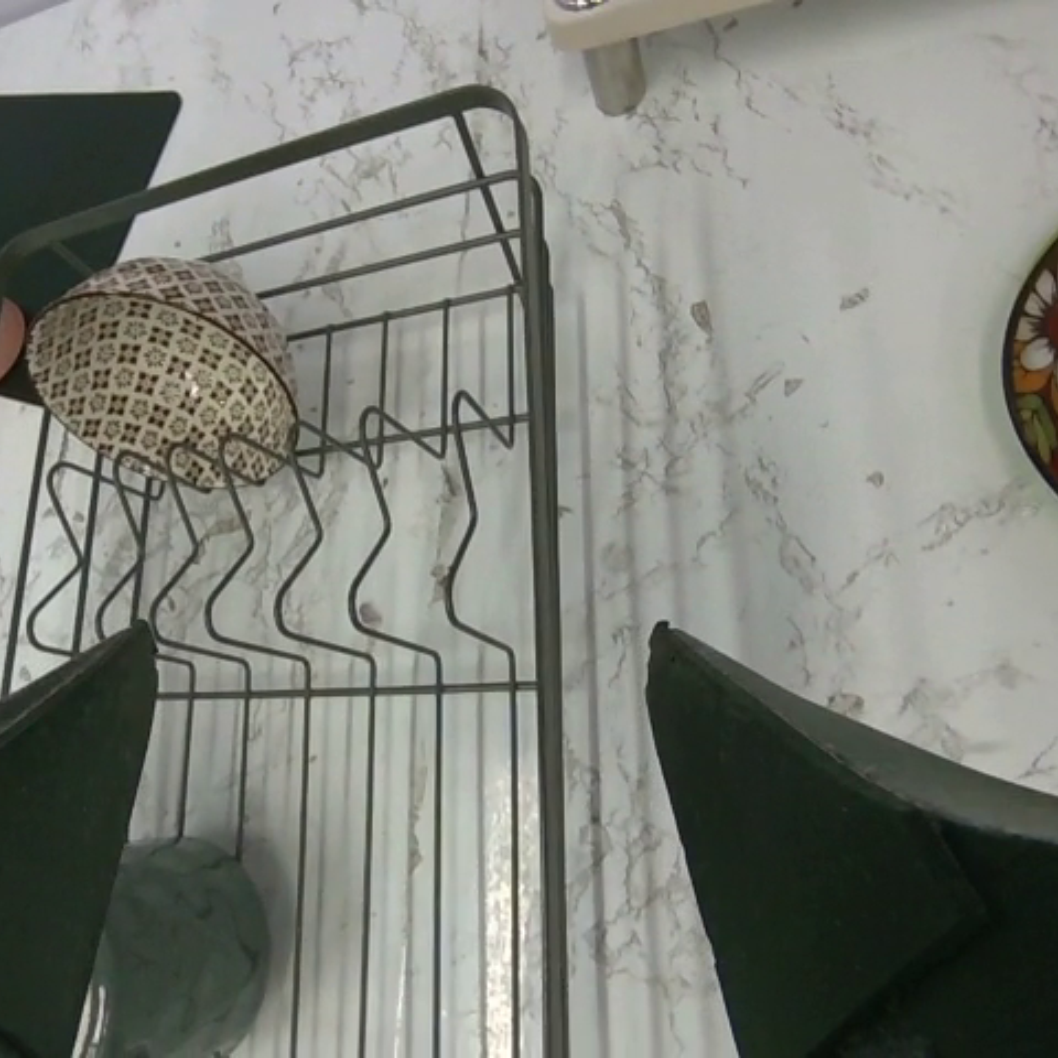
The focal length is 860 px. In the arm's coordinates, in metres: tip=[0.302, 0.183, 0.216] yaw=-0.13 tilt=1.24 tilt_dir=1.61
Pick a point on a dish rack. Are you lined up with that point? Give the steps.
Dish rack: at (353, 611)
Spot straight below the gripper: (642, 743)
Error right in the picture ≈ -0.120 m
Error up in the picture ≈ 0.064 m
Picture right, in the arm's axes = (cos(yaw), sin(yaw)) = (cos(-0.13), sin(-0.13)) = (0.992, -0.130)
Picture up, in the arm's axes = (-sin(yaw), cos(yaw)) = (0.130, 0.992)
Move = error right × picture right + error up × picture up = -0.120 × (0.992, -0.130) + 0.064 × (0.130, 0.992) = (-0.111, 0.079) m
Target = tip + move = (0.302, 0.183) + (-0.111, 0.079) = (0.191, 0.262) m
Length of the move = √((-0.111)² + 0.079²) = 0.136 m
Lined up (within 0.02 m)? 0.136 ≥ 0.02, so no
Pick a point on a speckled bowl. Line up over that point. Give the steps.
Speckled bowl: at (157, 358)
Spot straight below the gripper: (642, 743)
Error right in the picture ≈ -0.152 m
Error up in the picture ≈ 0.147 m
Picture right, in the arm's axes = (cos(yaw), sin(yaw)) = (cos(-0.13), sin(-0.13)) = (0.992, -0.130)
Picture up, in the arm's axes = (-sin(yaw), cos(yaw)) = (0.130, 0.992)
Move = error right × picture right + error up × picture up = -0.152 × (0.992, -0.130) + 0.147 × (0.130, 0.992) = (-0.132, 0.166) m
Target = tip + move = (0.302, 0.183) + (-0.132, 0.166) = (0.170, 0.349) m
Length of the move = √((-0.132)² + 0.166²) = 0.212 m
Lined up before moving (within 0.02 m)? 0.212 ≥ 0.02, so no
